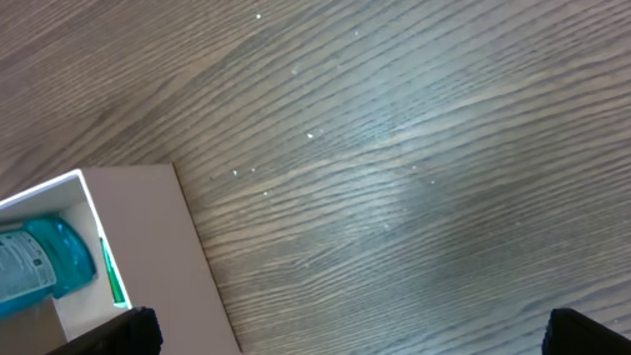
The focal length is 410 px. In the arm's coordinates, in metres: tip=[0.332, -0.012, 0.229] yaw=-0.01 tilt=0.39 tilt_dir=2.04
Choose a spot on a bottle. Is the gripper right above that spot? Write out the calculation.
Bottle: at (20, 264)
Where the gripper would land: (403, 201)
Gap right in the image: about -0.310 m
Gap up in the image: about -0.053 m
Image right, in the arm's axes = (cos(yaw), sin(yaw)) = (cos(-0.01), sin(-0.01)) = (1.000, -0.010)
Image up, in the arm's axes = (-sin(yaw), cos(yaw)) = (0.010, 1.000)
Move = gap right * image right + gap up * image up = -0.310 * (1.000, -0.010) + (-0.053) * (0.010, 1.000) = (-0.311, -0.050) m
New position = tip + move = (0.332, -0.012) + (-0.311, -0.050) = (0.021, -0.062) m
Length of the move = sqrt((-0.311)^2 + (-0.050)^2) = 0.315 m
Lined up (within 0.02 m)? 0.315 >= 0.02, so no
